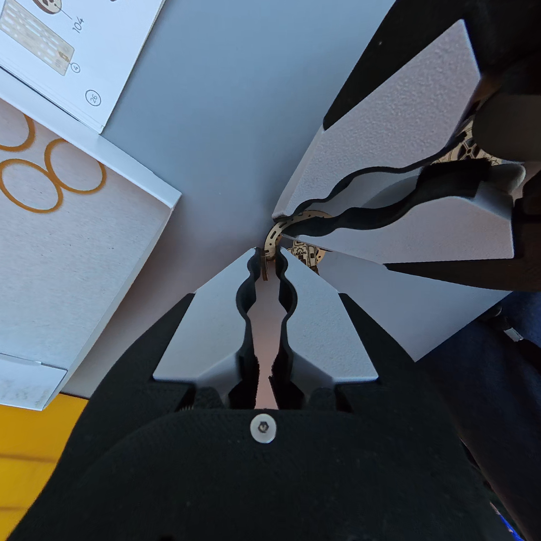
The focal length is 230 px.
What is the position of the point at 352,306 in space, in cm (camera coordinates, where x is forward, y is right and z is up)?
(8.8, 3.2, -1.4)

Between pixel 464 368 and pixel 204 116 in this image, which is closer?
pixel 204 116

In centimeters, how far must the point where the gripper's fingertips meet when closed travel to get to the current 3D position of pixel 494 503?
58.2

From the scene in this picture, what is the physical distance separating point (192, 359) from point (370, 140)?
0.296 feet

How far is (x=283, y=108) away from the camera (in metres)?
0.130

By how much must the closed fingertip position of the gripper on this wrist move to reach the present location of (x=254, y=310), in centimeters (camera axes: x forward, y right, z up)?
(4.6, -1.4, -4.9)

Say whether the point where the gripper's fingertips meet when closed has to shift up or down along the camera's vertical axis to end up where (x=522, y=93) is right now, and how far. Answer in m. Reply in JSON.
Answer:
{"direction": "up", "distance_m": 0.025}

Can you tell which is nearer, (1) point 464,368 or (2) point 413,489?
(2) point 413,489

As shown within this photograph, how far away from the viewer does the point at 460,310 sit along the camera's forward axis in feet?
0.829

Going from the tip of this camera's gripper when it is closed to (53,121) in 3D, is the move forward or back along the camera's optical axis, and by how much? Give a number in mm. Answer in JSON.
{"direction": "back", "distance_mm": 58}

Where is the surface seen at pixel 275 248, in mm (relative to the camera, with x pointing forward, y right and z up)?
(142, 3, 14)

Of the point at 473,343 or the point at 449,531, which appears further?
the point at 473,343

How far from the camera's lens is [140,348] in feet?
0.239

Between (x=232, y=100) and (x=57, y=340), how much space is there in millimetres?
212

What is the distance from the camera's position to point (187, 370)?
0.066 meters

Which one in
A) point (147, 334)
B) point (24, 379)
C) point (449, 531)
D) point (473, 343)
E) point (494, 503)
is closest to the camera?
point (449, 531)

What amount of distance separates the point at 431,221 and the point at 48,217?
0.194m

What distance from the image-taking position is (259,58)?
0.384 feet

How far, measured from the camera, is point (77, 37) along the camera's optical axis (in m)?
0.100

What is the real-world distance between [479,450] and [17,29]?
0.487 meters

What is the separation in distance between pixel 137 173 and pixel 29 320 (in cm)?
14.4

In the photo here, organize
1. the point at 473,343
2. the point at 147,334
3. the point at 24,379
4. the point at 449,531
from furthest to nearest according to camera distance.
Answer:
the point at 473,343, the point at 24,379, the point at 147,334, the point at 449,531

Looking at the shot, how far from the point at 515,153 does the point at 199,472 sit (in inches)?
4.80

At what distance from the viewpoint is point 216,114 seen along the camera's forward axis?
0.125 metres

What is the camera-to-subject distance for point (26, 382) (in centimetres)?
16.9

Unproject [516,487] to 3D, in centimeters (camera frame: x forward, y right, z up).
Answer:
(22.3, 24.2, -21.3)

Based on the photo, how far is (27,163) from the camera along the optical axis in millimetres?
119
